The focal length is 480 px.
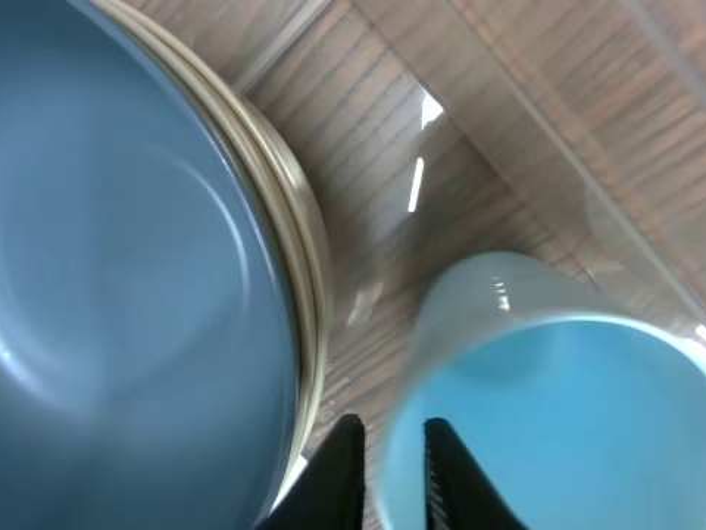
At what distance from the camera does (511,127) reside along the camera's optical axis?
0.168m

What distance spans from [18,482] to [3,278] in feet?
0.231

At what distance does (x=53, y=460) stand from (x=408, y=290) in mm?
140

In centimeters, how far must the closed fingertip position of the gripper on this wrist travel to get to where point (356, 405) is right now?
11.5

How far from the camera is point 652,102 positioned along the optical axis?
15.6 cm

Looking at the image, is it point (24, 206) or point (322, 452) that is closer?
point (322, 452)

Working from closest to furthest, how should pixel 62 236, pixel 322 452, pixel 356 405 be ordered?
1. pixel 322 452
2. pixel 62 236
3. pixel 356 405

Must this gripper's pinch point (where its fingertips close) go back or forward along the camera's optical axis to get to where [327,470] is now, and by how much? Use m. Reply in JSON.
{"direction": "back", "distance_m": 0.024}

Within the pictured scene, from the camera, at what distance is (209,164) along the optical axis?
15.5 centimetres

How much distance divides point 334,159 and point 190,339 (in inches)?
3.35

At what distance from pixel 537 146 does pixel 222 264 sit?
119mm

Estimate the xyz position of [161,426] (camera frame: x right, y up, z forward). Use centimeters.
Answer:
(-6.9, -5.8, 17.9)

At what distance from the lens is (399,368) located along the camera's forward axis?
0.650ft

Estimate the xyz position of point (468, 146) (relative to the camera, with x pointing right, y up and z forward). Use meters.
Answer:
(0.043, 0.043, 0.173)

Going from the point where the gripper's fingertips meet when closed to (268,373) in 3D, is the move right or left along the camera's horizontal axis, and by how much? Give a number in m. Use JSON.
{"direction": "left", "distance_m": 0.036}

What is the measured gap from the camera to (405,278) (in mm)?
190

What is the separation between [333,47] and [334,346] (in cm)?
11.6

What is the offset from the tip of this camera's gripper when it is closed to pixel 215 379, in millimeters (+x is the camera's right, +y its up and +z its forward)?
(-57, -7, 82)

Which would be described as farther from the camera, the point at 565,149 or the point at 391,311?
the point at 391,311

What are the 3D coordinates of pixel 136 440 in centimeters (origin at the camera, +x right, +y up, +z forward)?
(-7.8, -6.3, 17.9)

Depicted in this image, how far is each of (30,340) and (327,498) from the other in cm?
17.0

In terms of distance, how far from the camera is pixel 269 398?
0.160 m

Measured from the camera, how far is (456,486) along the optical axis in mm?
64

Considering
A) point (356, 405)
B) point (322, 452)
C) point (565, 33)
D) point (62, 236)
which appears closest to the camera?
point (322, 452)

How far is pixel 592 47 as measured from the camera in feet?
0.512

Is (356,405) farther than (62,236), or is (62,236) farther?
(356,405)

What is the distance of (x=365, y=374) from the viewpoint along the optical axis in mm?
203
